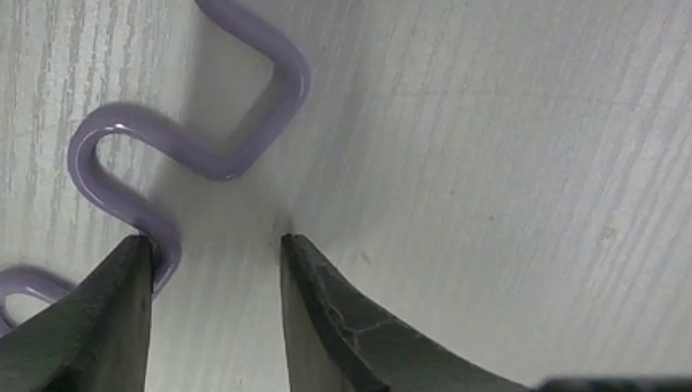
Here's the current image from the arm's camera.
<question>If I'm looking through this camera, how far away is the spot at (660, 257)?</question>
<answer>Roughly 161 mm.</answer>
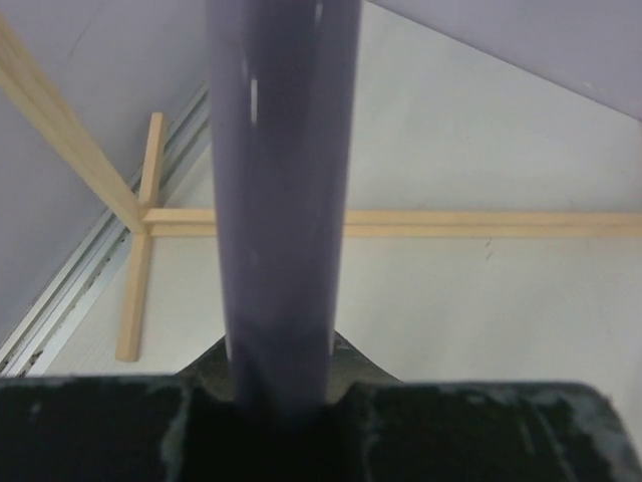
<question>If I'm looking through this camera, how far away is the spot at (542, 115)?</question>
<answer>Roughly 539 mm.</answer>
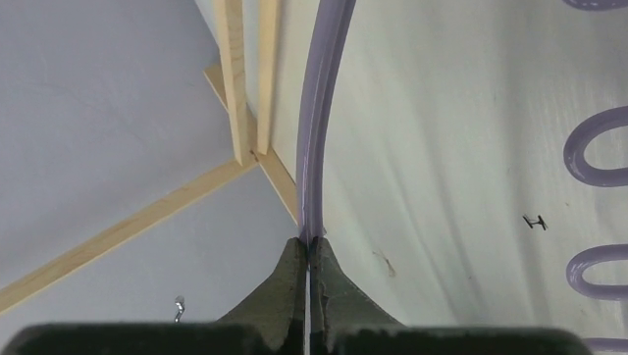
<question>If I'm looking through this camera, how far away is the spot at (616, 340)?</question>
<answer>Roughly 166 mm.</answer>
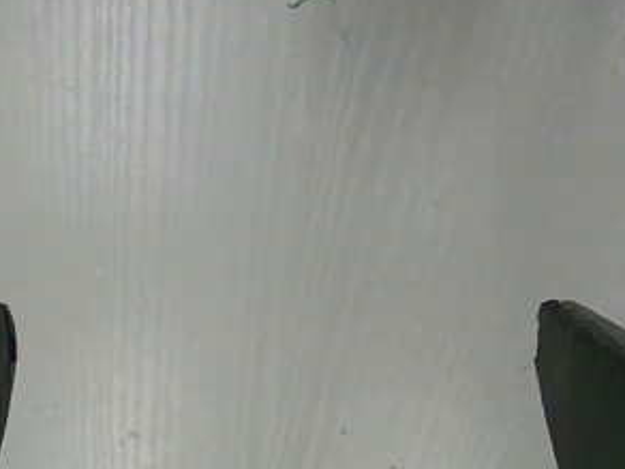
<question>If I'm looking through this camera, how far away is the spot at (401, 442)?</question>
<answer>Roughly 290 mm.</answer>
